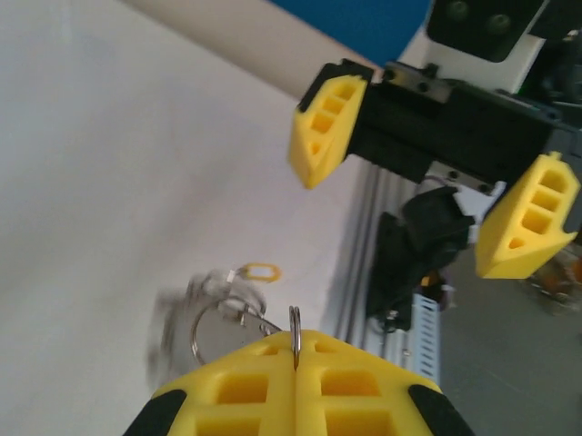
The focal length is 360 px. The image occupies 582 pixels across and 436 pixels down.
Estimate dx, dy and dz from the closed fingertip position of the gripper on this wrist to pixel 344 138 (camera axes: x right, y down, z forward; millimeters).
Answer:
(28, -79, 106)

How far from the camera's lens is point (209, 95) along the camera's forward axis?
61.4cm

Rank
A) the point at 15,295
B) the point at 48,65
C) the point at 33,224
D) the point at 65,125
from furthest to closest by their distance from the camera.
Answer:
1. the point at 48,65
2. the point at 65,125
3. the point at 33,224
4. the point at 15,295

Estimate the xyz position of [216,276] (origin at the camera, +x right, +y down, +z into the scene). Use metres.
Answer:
(-0.088, 0.070, 0.424)

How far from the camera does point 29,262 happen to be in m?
0.352

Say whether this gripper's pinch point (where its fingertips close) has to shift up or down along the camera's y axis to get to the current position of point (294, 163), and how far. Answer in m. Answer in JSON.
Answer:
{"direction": "up", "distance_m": 0.063}

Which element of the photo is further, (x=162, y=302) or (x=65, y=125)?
(x=65, y=125)

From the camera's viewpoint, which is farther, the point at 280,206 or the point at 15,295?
the point at 280,206

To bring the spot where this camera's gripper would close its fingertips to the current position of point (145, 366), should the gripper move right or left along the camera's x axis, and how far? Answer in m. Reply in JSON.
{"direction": "left", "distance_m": 0.141}

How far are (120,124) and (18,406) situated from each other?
0.355 m

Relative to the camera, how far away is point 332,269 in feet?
1.640

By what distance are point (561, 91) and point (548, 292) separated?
1.817 ft

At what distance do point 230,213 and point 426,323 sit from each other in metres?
0.319

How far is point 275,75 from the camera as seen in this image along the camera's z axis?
721 mm

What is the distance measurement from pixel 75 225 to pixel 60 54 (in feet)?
1.022

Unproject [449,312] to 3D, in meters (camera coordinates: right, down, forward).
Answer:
(0.241, 0.144, 0.543)

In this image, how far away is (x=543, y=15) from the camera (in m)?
0.148

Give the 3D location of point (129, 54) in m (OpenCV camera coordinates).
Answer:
(-0.272, -0.275, 0.596)

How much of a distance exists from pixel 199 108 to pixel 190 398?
580 millimetres

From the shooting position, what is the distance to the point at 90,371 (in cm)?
32.0

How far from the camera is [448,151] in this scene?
20.8cm

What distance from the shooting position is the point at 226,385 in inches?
2.82

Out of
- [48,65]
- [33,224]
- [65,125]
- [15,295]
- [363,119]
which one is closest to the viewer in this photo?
[363,119]

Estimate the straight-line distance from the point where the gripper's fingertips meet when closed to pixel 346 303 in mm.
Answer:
398

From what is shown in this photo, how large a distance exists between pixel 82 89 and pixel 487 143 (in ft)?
1.757

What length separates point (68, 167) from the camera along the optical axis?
42.9 centimetres

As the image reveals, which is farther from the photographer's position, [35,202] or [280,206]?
[280,206]
